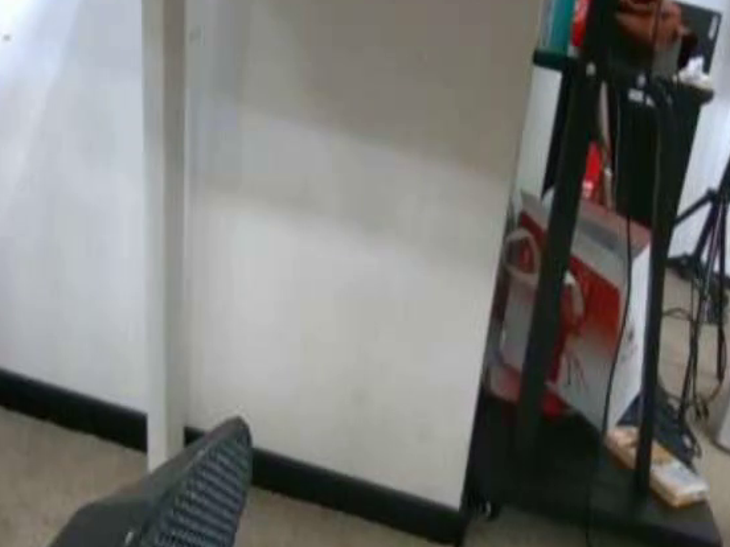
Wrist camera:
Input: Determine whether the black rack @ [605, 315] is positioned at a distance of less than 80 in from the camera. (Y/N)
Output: Y
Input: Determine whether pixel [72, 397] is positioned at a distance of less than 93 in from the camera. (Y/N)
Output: Y
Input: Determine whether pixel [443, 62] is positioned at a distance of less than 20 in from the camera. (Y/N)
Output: N
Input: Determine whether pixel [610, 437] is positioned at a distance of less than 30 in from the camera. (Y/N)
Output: N
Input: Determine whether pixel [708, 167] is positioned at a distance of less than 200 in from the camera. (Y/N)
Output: Y
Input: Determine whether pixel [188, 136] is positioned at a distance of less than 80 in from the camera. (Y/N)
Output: Y
